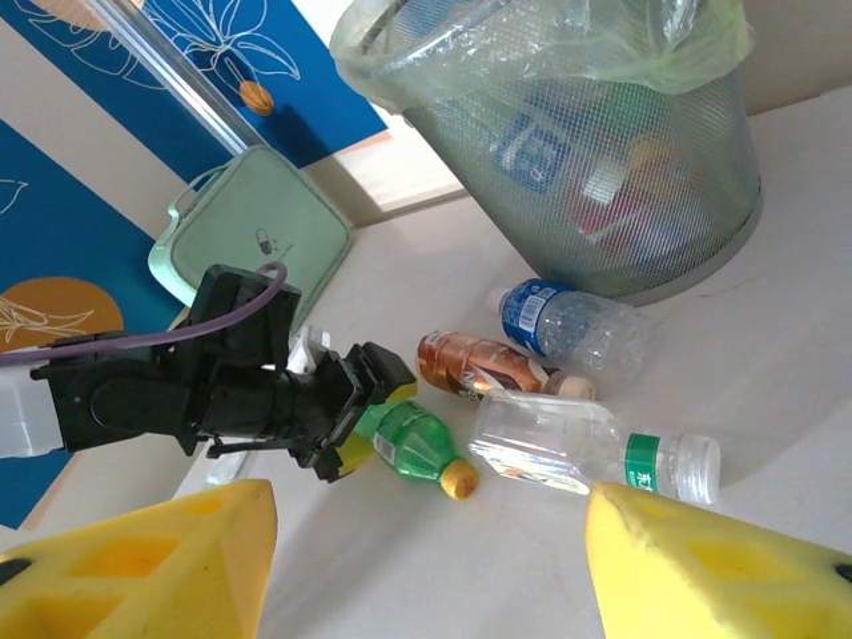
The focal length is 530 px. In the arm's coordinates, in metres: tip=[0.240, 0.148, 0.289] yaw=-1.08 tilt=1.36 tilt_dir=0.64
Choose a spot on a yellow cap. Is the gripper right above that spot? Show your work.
Yellow cap: at (459, 479)
Going straight down, the gripper lands: below the picture
Error right in the picture ≈ -0.144 m
Error up in the picture ≈ 0.183 m
Picture right, in the arm's axes = (cos(yaw), sin(yaw)) = (cos(-1.08), sin(-1.08)) = (0.471, -0.882)
Picture up, in the arm's axes = (-sin(yaw), cos(yaw)) = (0.882, 0.471)
Move = error right * picture right + error up * picture up = -0.144 * (0.471, -0.882) + 0.183 * (0.882, 0.471) = (0.094, 0.213) m
New position = tip + move = (0.240, 0.148) + (0.094, 0.213) = (0.334, 0.361) m
Distance to move = sqrt(0.094^2 + 0.213^2) = 0.233 m
Lined up (within 0.02 m)? 0.233 >= 0.02, so no
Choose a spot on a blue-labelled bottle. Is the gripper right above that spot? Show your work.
Blue-labelled bottle: at (573, 322)
Going straight down, the gripper lands: below the picture
Error right in the picture ≈ -0.014 m
Error up in the picture ≈ 0.263 m
Picture right, in the arm's axes = (cos(yaw), sin(yaw)) = (cos(-1.08), sin(-1.08)) = (0.471, -0.882)
Picture up, in the arm's axes = (-sin(yaw), cos(yaw)) = (0.882, 0.471)
Move = error right * picture right + error up * picture up = -0.014 * (0.471, -0.882) + 0.263 * (0.882, 0.471) = (0.225, 0.136) m
New position = tip + move = (0.240, 0.148) + (0.225, 0.136) = (0.465, 0.284) m
Distance to move = sqrt(0.225^2 + 0.136^2) = 0.263 m
Lined up (within 0.02 m)? 0.263 >= 0.02, so no
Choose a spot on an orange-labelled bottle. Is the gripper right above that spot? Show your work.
Orange-labelled bottle: at (479, 362)
Going straight down, the gripper lands: below the picture
Error right in the picture ≈ -0.099 m
Error up in the picture ≈ 0.266 m
Picture right, in the arm's axes = (cos(yaw), sin(yaw)) = (cos(-1.08), sin(-1.08)) = (0.471, -0.882)
Picture up, in the arm's axes = (-sin(yaw), cos(yaw)) = (0.882, 0.471)
Move = error right * picture right + error up * picture up = -0.099 * (0.471, -0.882) + 0.266 * (0.882, 0.471) = (0.188, 0.213) m
New position = tip + move = (0.240, 0.148) + (0.188, 0.213) = (0.428, 0.361) m
Distance to move = sqrt(0.188^2 + 0.213^2) = 0.284 m
Lined up (within 0.02 m)? 0.284 >= 0.02, so no
